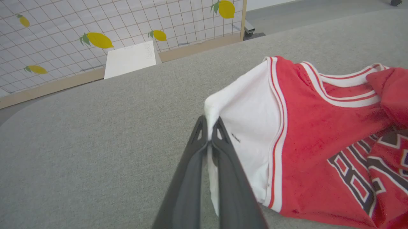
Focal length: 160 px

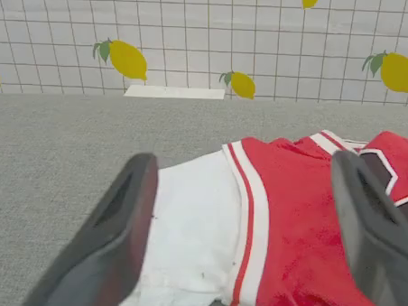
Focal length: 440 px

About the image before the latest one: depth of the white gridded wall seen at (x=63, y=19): 566 mm
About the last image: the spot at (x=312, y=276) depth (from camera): 228 mm
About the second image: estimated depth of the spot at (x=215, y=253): 254 mm
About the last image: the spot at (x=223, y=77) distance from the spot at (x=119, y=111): 556 mm
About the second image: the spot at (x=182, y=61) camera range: 955 mm
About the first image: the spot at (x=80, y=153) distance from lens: 211 mm
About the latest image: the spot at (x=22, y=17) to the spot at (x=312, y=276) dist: 916 mm
